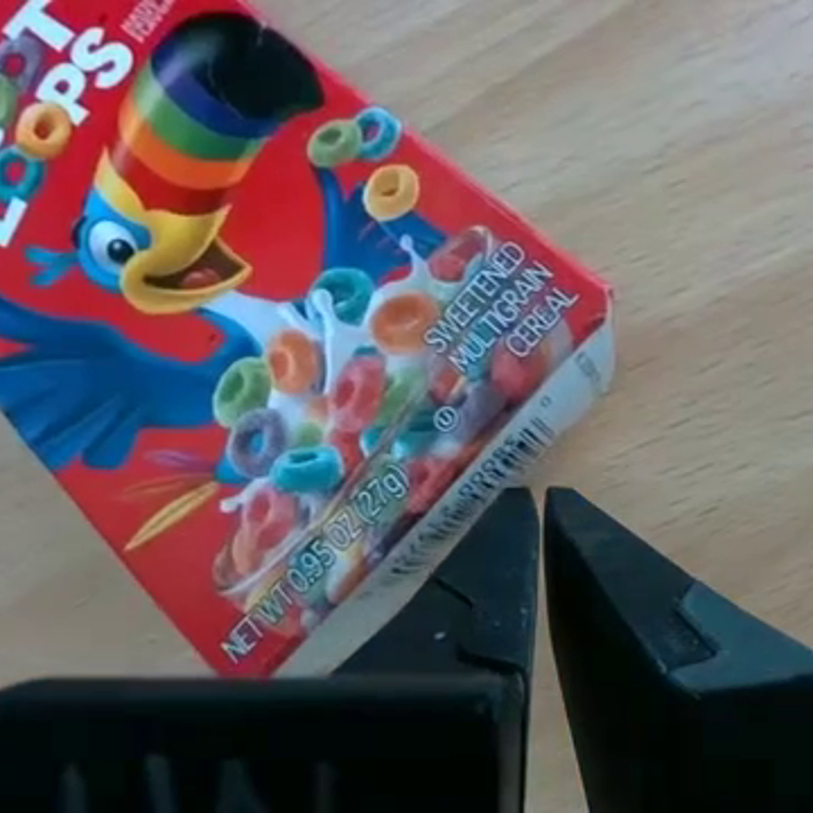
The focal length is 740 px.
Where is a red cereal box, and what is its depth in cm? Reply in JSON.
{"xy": [276, 337], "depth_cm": 10.5}
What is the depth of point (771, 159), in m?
0.140
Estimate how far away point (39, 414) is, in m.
0.110
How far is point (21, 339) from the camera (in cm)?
11.3
